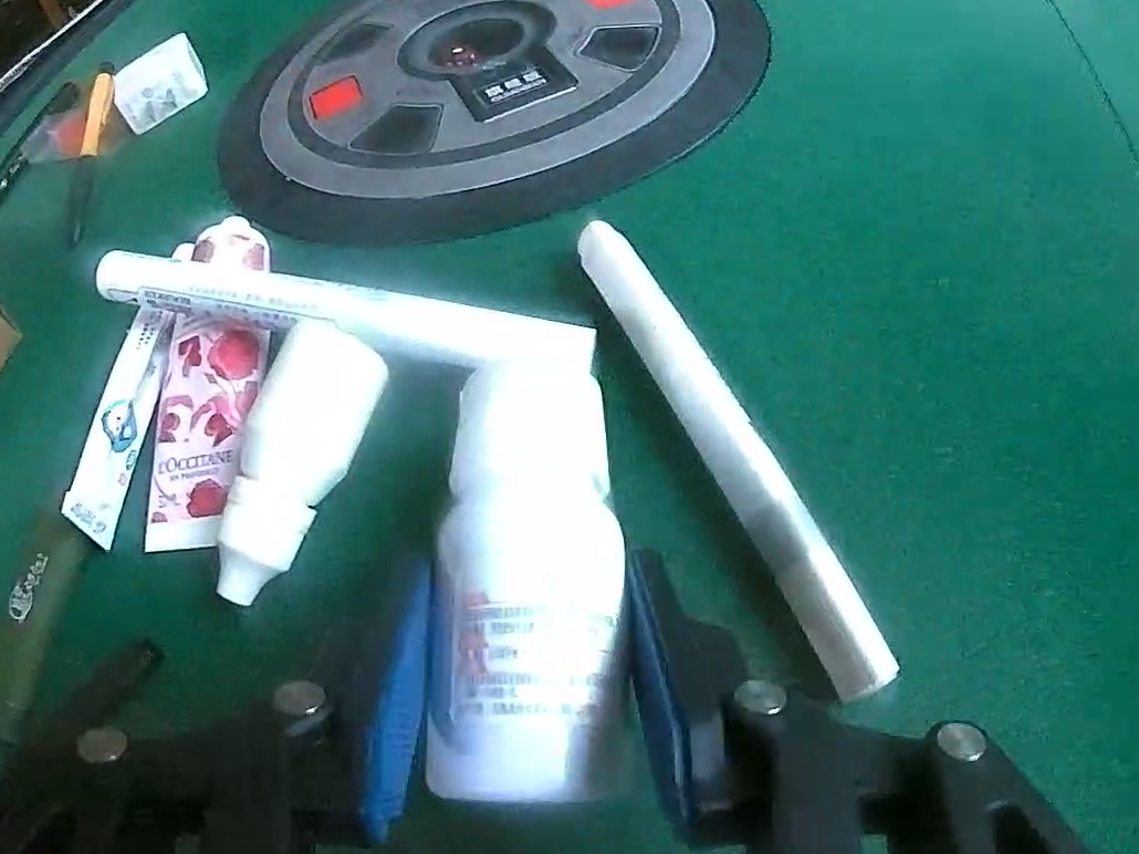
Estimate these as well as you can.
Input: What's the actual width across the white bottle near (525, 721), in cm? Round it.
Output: My estimate is 3 cm.
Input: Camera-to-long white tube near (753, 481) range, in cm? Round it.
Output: About 12 cm.
